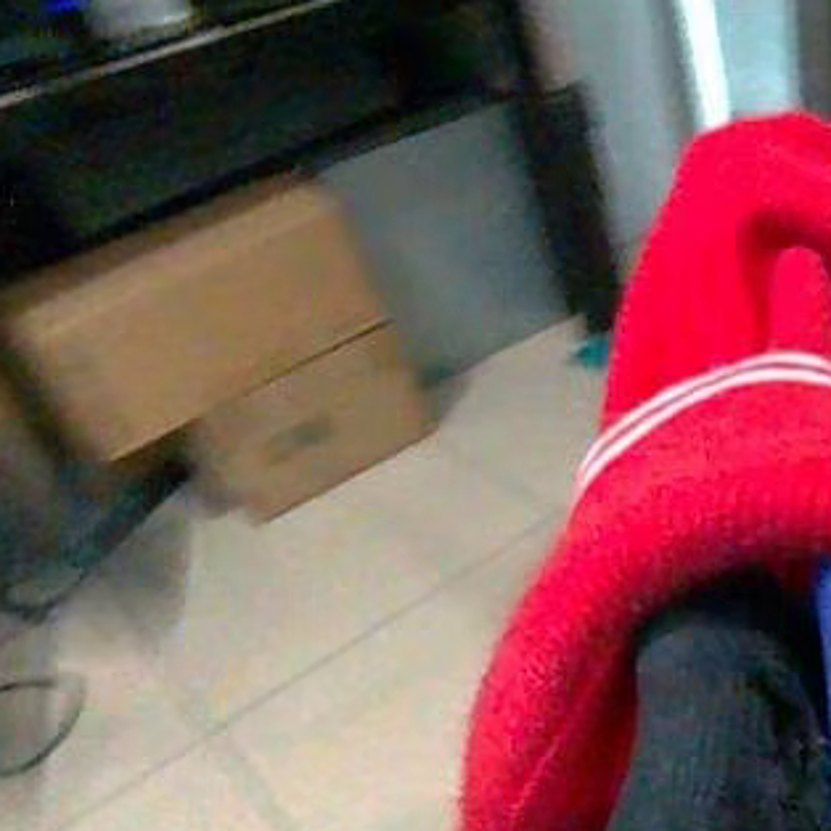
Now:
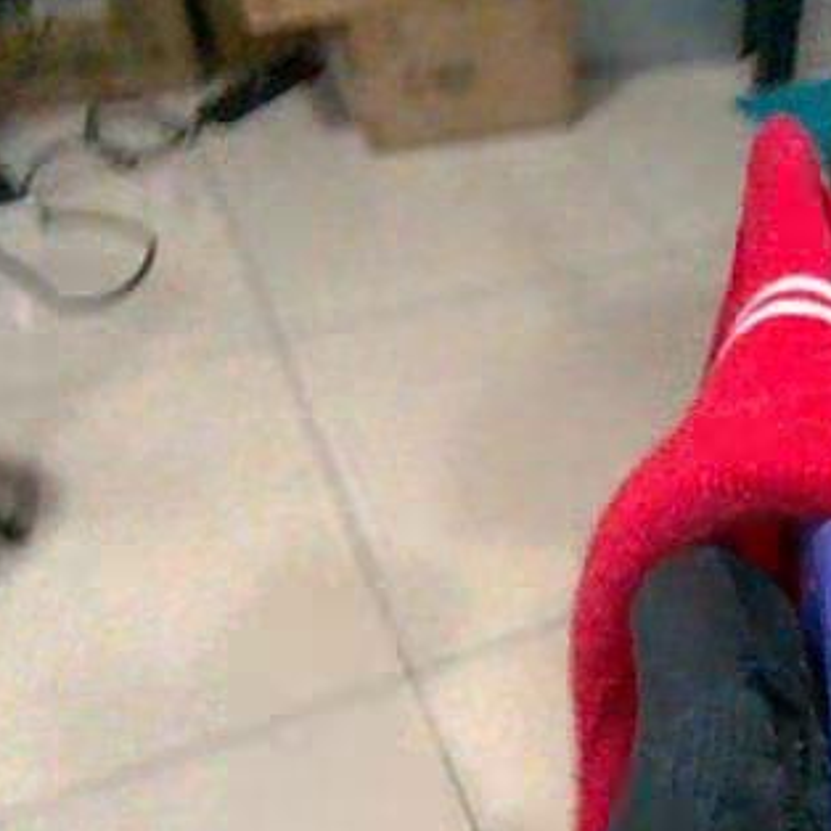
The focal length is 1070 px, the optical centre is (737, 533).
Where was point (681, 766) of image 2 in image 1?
on the gripper
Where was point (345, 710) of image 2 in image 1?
out of view
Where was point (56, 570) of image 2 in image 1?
out of view
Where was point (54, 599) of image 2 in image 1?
out of view
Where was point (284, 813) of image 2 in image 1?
out of view
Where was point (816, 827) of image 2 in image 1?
on the gripper
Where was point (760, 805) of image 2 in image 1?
on the gripper
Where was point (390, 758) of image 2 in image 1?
out of view
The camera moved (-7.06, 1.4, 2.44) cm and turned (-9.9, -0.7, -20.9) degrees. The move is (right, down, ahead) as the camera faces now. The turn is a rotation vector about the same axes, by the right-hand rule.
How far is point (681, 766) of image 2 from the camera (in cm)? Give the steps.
Match in image 1: it moves with the camera, so can't triangulate
Estimated depth ≈ 6.5 cm
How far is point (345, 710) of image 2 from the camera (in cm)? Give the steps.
Match in image 1: out of view, so can't triangulate
Estimated depth ≈ 93.3 cm
